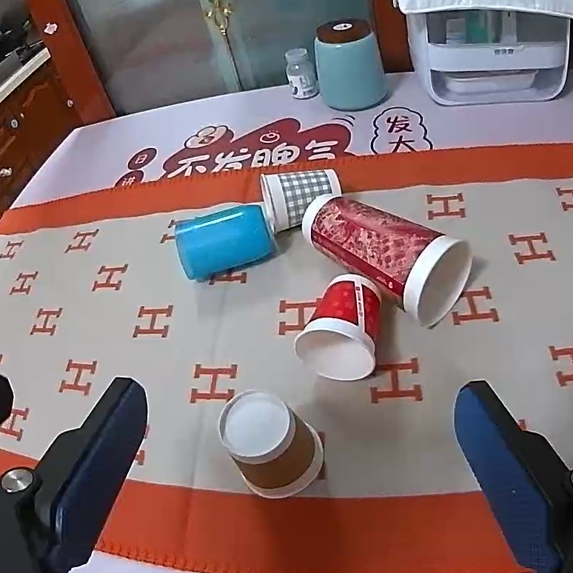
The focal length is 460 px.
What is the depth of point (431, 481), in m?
0.338
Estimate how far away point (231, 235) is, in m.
0.509
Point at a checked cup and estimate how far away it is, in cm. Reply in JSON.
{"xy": [300, 197], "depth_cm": 52.8}
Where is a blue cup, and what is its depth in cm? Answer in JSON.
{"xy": [223, 243], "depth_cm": 50.9}
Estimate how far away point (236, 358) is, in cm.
46.1
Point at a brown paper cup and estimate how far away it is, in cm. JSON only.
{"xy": [274, 451], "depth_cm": 30.3}
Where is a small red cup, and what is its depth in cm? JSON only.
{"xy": [344, 329], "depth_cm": 37.7}
